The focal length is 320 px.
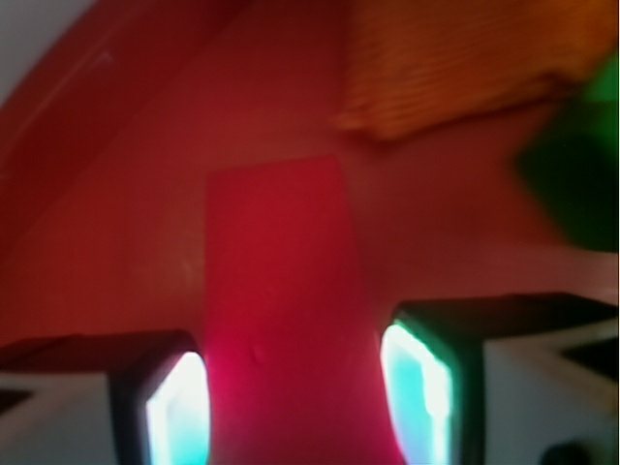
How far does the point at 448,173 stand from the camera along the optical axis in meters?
0.082

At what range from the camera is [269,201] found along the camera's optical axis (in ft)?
0.265

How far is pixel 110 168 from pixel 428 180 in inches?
3.37

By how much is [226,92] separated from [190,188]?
0.028 m

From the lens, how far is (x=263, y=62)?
0.085 metres

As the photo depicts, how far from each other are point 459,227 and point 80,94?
0.337ft

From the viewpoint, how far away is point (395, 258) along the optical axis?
81 millimetres

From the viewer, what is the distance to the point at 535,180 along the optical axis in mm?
77

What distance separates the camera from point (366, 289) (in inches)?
3.10

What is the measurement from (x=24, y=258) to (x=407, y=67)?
0.115m

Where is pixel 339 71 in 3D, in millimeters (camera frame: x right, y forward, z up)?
(12, 83, 44)

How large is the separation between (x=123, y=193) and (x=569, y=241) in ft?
0.393

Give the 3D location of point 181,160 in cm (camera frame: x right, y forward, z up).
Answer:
(-3.0, 8.5, 2.1)

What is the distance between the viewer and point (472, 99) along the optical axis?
7.6cm

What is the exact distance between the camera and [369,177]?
83mm

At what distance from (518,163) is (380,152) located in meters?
0.035

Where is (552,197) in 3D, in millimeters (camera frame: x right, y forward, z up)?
(64, 75, 10)

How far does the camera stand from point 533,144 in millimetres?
74
